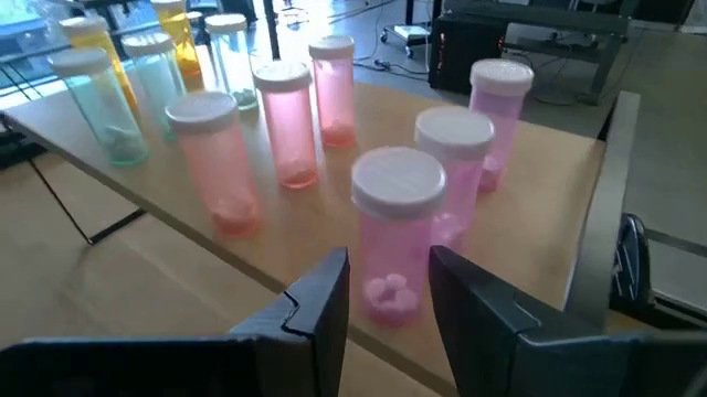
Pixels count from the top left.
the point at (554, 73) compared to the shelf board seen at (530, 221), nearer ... shelf board seen at (530, 221)
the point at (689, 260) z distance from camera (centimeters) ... 144
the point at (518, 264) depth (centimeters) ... 16
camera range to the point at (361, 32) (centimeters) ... 380
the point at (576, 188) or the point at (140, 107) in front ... point at (576, 188)
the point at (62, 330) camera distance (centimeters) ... 29
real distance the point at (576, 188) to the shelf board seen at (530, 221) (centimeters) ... 4
